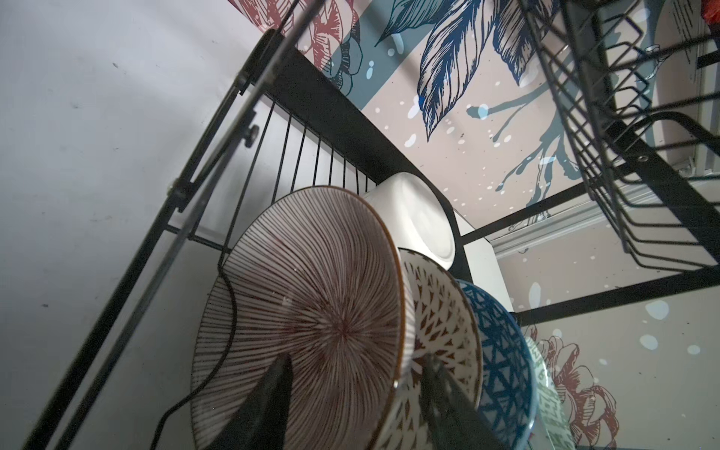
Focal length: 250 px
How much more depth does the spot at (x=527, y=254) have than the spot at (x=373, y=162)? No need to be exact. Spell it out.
forty centimetres
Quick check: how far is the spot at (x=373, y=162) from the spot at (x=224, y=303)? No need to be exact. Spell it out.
twenty-one centimetres
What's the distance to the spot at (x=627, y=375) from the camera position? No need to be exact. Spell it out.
forty-nine centimetres
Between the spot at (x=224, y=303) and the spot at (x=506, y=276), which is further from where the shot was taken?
the spot at (x=506, y=276)
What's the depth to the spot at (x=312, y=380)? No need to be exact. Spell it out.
twelve centimetres
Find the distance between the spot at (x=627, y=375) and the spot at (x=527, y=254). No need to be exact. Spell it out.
twenty-nine centimetres
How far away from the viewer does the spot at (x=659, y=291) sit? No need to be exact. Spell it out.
eighteen centimetres
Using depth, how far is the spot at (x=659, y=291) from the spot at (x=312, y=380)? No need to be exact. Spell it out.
twenty-five centimetres
